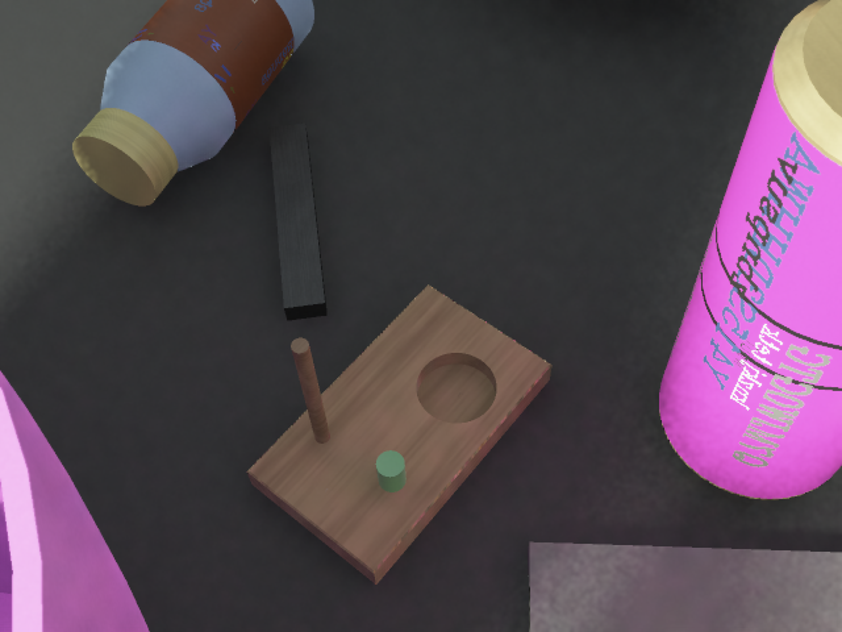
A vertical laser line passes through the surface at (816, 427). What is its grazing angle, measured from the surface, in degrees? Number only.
0
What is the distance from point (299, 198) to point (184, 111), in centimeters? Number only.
4
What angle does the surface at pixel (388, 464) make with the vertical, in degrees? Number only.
90
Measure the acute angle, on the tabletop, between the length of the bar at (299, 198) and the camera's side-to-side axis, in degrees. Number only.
82
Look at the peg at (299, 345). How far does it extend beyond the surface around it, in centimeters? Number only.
5
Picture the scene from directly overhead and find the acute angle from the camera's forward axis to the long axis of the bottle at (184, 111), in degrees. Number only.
28
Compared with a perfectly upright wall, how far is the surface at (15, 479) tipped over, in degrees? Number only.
90
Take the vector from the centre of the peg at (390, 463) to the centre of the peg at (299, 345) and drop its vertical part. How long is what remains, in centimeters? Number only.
2
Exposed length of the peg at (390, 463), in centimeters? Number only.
1
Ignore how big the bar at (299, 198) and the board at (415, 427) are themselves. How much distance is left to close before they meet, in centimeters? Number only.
2
